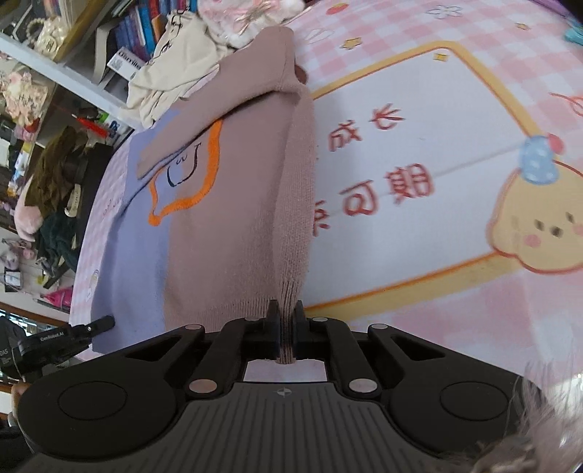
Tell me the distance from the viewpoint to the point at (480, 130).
~13.5 cm
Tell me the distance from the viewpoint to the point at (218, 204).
~22.5 cm
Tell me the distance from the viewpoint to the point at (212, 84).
~35.5 cm
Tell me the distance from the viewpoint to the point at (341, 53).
~24.2 cm
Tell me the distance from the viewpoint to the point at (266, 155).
~21.6 cm
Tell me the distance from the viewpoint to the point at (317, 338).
~9.0 cm
